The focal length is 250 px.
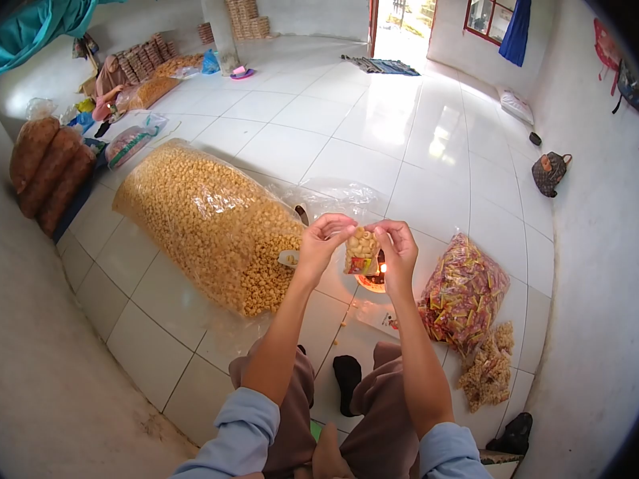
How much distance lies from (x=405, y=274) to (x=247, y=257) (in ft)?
1.859

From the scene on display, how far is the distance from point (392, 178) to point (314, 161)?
1.273ft

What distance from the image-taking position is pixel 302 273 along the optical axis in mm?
350

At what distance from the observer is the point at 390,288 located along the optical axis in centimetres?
34.4

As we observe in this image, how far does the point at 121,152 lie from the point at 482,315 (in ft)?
6.880

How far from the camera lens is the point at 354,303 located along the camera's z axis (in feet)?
2.590

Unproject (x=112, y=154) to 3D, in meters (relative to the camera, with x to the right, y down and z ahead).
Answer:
(-1.361, -0.594, 1.124)

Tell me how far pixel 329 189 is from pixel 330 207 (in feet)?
0.598

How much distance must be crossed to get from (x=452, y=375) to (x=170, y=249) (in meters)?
1.077

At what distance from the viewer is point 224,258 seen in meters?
0.741

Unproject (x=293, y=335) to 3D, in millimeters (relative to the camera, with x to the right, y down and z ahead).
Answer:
(-35, 137, 333)

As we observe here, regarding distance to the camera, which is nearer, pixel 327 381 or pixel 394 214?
pixel 327 381

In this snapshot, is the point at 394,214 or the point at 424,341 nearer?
the point at 424,341

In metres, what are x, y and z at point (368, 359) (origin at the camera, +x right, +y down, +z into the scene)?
(0.159, 0.375, 0.696)

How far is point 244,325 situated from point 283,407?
379 mm

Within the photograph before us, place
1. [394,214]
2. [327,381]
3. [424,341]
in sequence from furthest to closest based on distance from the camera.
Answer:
[394,214] → [327,381] → [424,341]

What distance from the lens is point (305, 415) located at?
1.185 feet

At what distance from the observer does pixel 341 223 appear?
0.364 metres

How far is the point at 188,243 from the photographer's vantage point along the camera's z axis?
707mm

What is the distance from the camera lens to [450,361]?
69.6cm

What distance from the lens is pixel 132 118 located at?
1521mm

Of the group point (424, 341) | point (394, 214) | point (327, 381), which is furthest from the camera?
point (394, 214)
